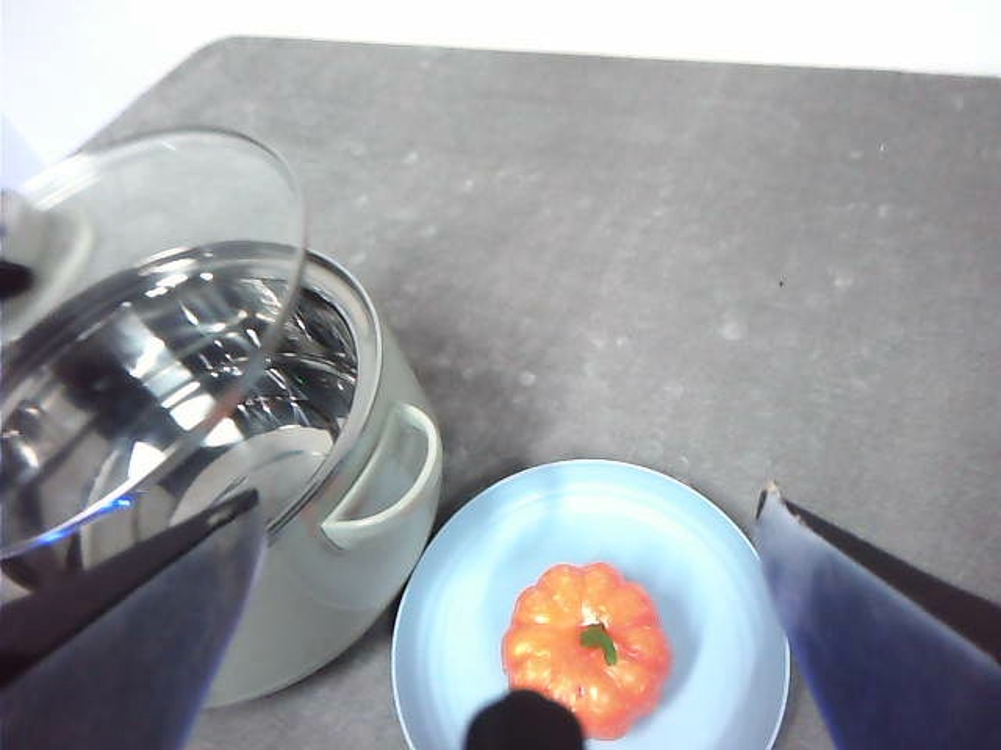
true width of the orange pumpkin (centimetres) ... 8
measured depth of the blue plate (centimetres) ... 41
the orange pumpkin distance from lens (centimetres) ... 32
